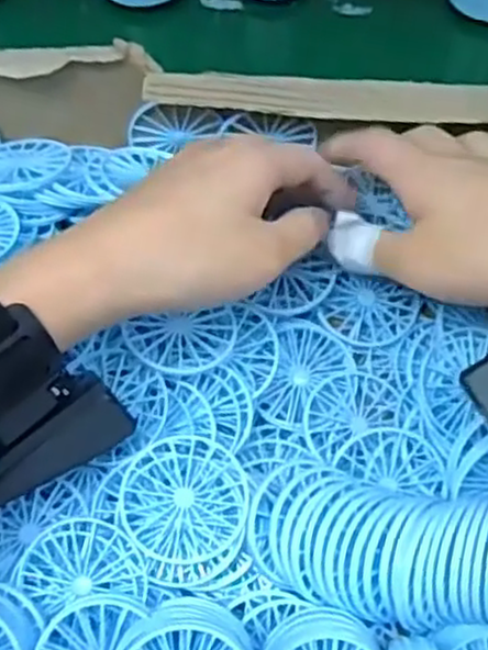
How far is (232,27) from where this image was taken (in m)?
0.499

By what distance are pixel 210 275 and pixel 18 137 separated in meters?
0.166

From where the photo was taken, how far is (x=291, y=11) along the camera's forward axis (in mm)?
508

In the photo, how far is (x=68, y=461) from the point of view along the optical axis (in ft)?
0.975

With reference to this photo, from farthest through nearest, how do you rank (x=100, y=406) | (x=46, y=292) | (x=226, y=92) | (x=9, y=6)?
(x=9, y=6), (x=226, y=92), (x=100, y=406), (x=46, y=292)

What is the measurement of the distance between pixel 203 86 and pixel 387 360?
0.513ft

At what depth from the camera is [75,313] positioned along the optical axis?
27.4cm

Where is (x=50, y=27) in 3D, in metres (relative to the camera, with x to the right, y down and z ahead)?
(-0.123, -0.188, 0.508)

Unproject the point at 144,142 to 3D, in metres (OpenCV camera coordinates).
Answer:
(-0.052, -0.094, 0.411)

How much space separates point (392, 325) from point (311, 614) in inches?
5.64

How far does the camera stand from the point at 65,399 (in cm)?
29.7

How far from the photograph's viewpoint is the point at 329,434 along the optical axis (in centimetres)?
35.1

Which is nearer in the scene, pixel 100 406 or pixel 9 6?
pixel 100 406

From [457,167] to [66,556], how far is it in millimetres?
215

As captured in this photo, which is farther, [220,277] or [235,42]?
[235,42]

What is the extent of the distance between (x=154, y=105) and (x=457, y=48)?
0.260 meters

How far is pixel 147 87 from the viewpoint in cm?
37.7

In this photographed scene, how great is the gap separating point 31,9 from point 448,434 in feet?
1.225

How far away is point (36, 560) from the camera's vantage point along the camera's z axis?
30.1 centimetres

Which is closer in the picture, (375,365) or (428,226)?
(428,226)

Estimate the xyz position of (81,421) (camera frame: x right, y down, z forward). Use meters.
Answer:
(-0.062, 0.037, 0.296)

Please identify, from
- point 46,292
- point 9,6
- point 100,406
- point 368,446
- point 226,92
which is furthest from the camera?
point 9,6

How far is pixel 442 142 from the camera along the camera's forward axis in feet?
1.181
